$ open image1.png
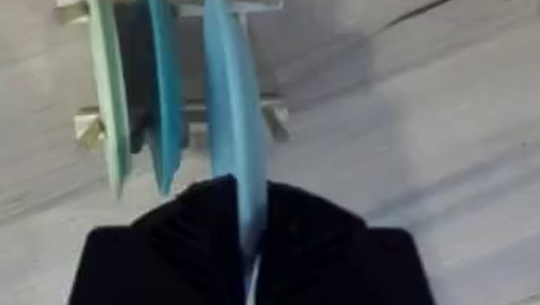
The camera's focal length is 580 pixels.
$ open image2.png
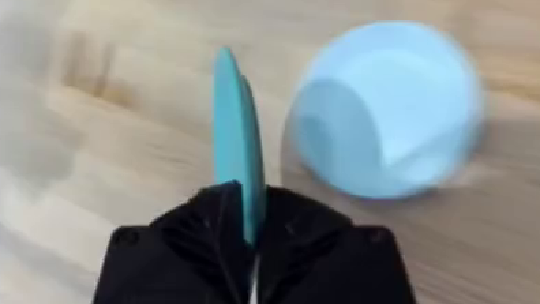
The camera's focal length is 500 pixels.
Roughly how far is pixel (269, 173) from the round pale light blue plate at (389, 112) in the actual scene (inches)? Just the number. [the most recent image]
3.7
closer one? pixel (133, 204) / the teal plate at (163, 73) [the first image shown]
teal plate at (163, 73)
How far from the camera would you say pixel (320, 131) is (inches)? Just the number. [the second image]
13.5
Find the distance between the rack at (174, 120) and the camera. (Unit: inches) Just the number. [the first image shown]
9.7
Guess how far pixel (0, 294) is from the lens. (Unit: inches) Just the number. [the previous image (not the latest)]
14.6
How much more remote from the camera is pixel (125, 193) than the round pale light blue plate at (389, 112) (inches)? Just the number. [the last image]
2.7
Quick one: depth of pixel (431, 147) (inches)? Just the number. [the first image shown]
15.1
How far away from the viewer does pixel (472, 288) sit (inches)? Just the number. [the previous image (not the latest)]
16.5
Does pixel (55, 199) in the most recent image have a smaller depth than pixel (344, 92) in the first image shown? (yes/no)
No.
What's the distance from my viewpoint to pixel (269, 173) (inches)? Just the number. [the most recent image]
14.1
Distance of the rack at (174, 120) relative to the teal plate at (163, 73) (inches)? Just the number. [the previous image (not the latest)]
0.8
